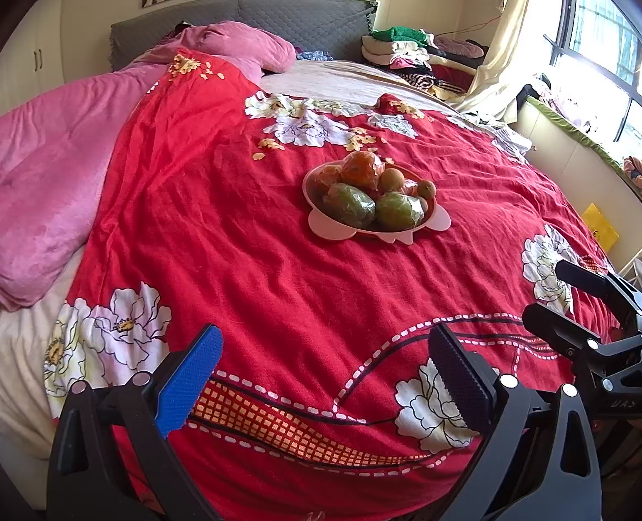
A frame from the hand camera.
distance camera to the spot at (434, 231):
0.256 meters
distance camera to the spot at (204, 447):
0.120 meters
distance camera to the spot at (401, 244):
0.245 meters
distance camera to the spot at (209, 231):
0.229 meters
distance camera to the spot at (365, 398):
0.151 meters
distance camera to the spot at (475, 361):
0.075 meters
